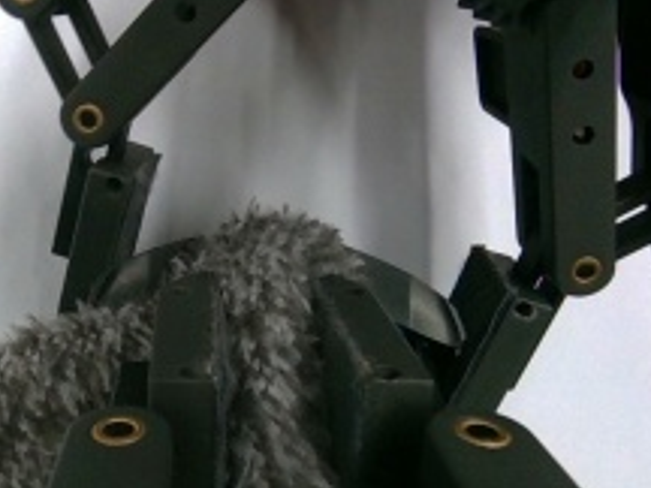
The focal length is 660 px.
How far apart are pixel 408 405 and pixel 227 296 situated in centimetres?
2.9

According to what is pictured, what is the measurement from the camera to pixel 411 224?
0.560ft

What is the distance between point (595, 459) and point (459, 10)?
0.412 ft

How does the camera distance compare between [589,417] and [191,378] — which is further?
[589,417]

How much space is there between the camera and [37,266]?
139mm

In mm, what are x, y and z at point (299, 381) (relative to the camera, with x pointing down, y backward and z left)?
(17, -82, 3)

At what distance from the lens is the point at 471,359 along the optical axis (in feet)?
0.406

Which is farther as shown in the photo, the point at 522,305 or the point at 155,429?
the point at 522,305

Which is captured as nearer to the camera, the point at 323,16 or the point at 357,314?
the point at 357,314

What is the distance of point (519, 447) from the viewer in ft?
0.226

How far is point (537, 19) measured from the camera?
107mm

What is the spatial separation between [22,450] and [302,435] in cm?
3.7

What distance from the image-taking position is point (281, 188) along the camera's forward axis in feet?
0.538

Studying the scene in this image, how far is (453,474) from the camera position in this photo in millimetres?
64

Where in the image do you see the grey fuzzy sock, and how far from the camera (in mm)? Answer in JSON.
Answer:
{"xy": [16, 420], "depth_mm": 80}

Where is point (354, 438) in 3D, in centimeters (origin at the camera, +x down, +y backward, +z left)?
(2.2, -7.3, -0.3)

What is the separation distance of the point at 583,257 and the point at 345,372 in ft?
0.191

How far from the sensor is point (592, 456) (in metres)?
0.162
